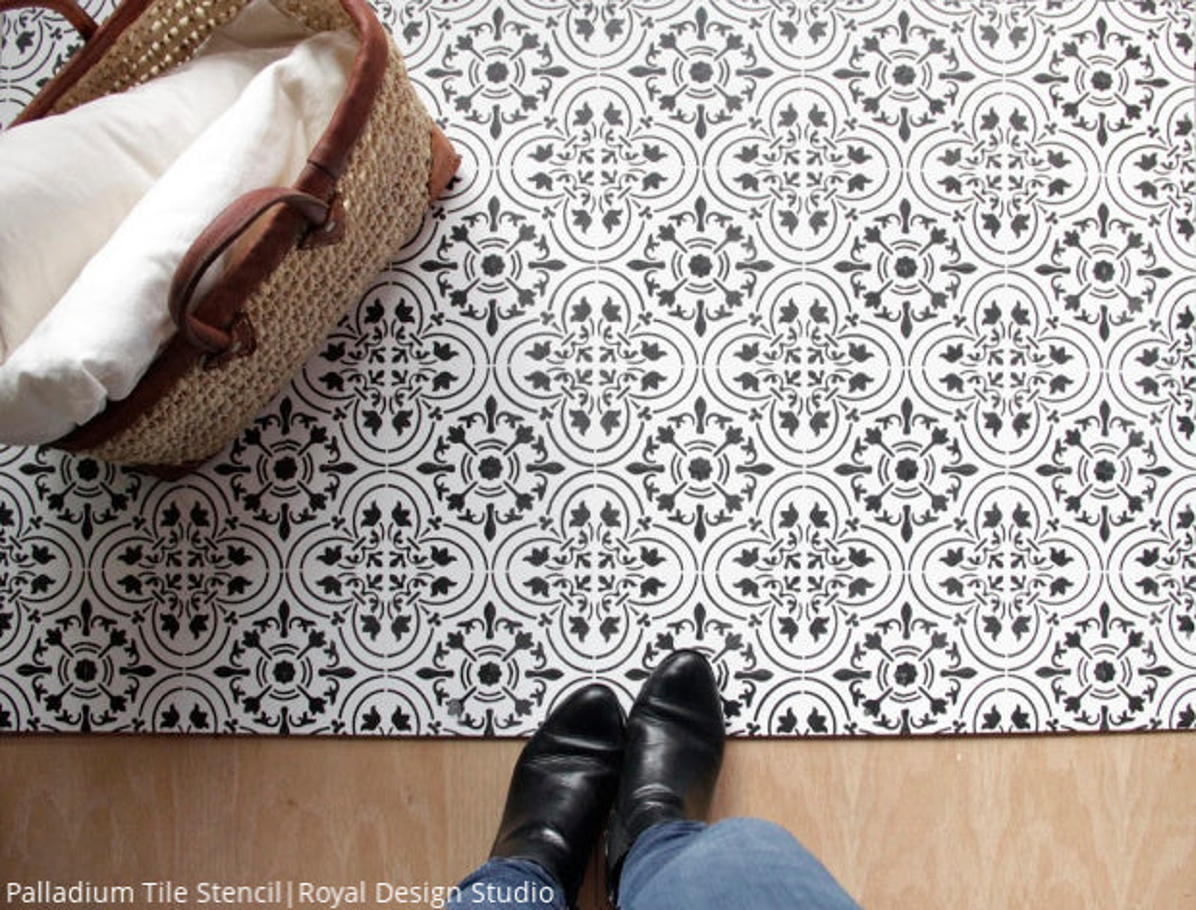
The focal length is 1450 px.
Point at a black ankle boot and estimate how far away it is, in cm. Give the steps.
Pixel: (666, 754)
Endpoints: (614, 901), (701, 656)
Size in the image = √((701 - 614)² + (901 - 656)²) = 260 px
Physical size ≈ 24.1 cm
Distance from the camera = focal length × physical size / size in the image = 1450 × 24.1 / 260 = 134.4 cm
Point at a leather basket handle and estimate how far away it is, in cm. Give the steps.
Pixel: (222, 241)
Endpoints: (180, 334), (305, 193)
Size in the image = √((305 - 180)² + (334 - 193)²) = 188 px
Physical size ≈ 14.8 cm
Distance from the camera = focal length × physical size / size in the image = 1450 × 14.8 / 188 = 114.1 cm
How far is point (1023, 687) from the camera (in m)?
1.386
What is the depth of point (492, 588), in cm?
139.6
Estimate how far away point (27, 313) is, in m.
1.163
